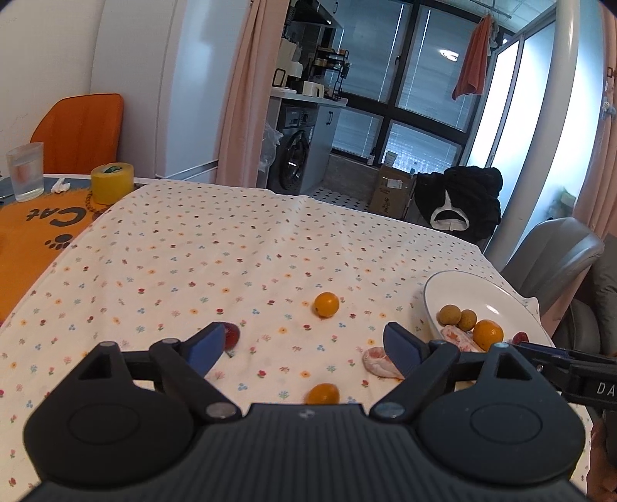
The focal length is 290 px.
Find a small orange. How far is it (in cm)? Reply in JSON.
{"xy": [326, 302], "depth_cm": 28.6}
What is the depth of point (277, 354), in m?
0.240
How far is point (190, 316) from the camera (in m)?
0.248
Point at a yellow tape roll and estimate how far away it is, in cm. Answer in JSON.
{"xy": [112, 180], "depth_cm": 37.4}
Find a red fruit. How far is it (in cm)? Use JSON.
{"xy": [517, 337], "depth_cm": 28.8}
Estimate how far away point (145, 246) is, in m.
0.318
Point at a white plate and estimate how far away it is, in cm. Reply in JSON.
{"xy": [463, 290], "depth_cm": 35.0}
